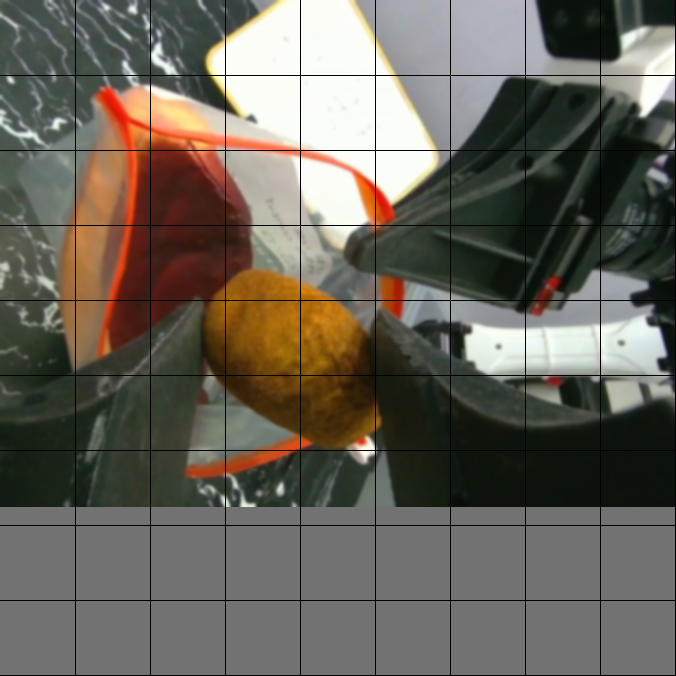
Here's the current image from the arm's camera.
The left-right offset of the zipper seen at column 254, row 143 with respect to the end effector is 0.5 inches left.
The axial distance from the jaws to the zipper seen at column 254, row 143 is 2.5 inches.
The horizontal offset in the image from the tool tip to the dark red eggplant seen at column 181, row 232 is 1.6 inches left.
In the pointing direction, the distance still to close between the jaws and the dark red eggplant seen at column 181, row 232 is 1.6 inches.
